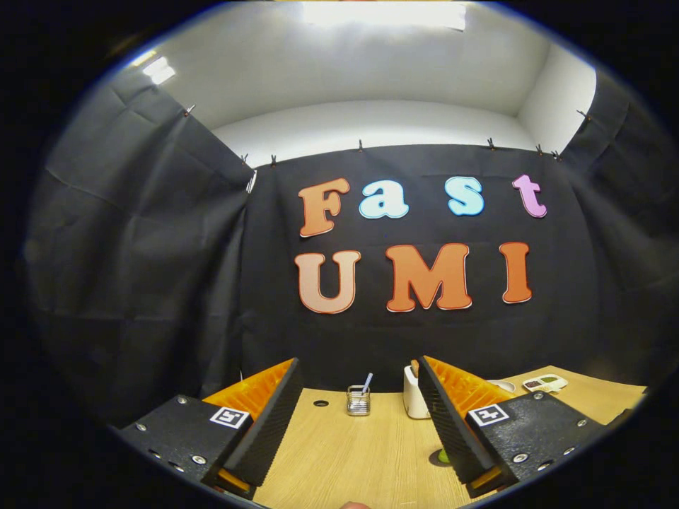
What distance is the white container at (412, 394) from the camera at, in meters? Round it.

0.54 m

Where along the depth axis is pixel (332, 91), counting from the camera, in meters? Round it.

2.05 m

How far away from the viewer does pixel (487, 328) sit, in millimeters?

785 mm

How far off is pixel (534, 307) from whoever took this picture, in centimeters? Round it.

75 cm

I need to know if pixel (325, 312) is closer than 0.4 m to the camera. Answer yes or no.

No

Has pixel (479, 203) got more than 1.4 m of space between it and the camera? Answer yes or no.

No

